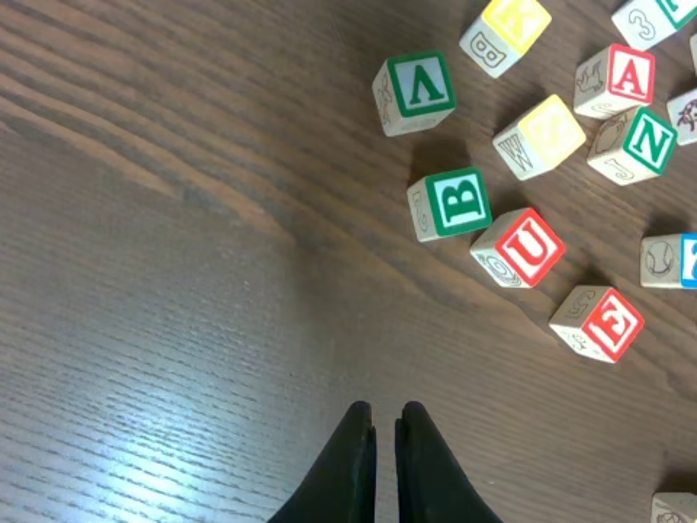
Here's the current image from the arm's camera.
The yellow cube seen at (537, 143): how wide in m?
0.040 m

What's the actual width across the separate green-bordered cube seen at (450, 208) in m?
0.039 m

i need the depth for the separate green-bordered cube seen at (450, 208)
Measure in m.
0.229 m

Depth reading at the yellow cube seen at (537, 143) in m?
0.242 m

